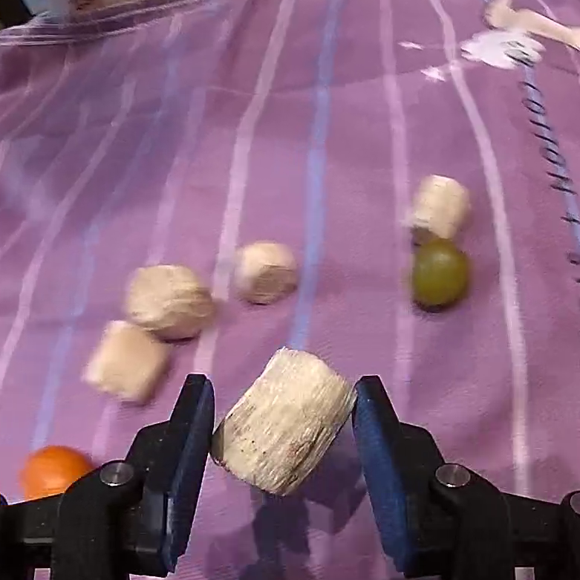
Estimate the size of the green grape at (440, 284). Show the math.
Real size ≈ 2.9 cm
Opposite edges: (440, 238), (440, 311)
Size in the image = 311 - 238 = 73 px
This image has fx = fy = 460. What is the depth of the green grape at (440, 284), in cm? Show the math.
Depth = focal length × real size / size in the image = 460 × 2.9 / 73 = 18.3 cm
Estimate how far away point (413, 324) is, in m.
0.18
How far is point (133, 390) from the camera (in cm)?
17.9
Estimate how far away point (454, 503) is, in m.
0.07
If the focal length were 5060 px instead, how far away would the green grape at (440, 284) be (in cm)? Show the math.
Depth = focal length × real size / size in the image = 5060 × 2.9 / 73 = 201.0 cm
